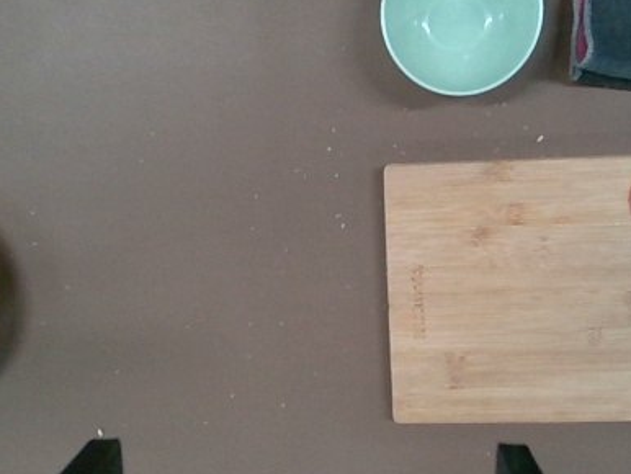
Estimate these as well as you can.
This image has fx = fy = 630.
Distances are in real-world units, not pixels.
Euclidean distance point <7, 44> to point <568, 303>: 54 cm
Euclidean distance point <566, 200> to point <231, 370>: 34 cm
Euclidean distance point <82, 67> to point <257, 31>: 16 cm
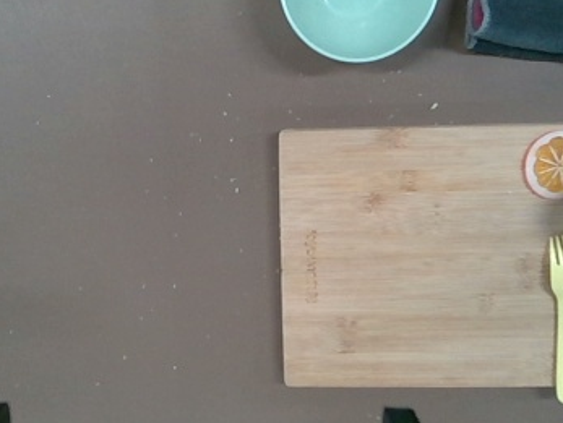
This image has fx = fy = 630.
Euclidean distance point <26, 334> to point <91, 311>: 7 cm
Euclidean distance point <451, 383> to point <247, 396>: 19 cm
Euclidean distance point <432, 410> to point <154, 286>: 29 cm
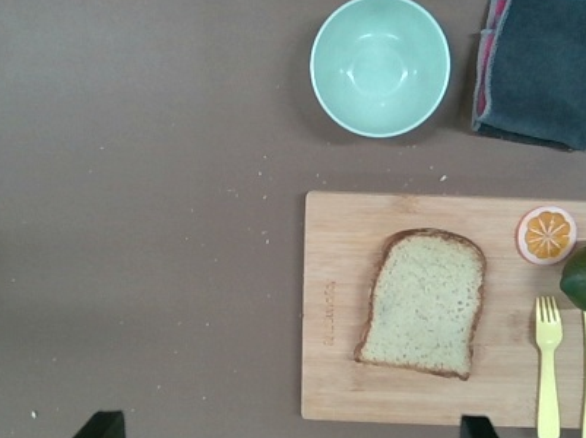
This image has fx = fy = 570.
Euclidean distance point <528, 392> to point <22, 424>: 54 cm
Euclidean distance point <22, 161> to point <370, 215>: 35 cm
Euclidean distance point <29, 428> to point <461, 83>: 58 cm
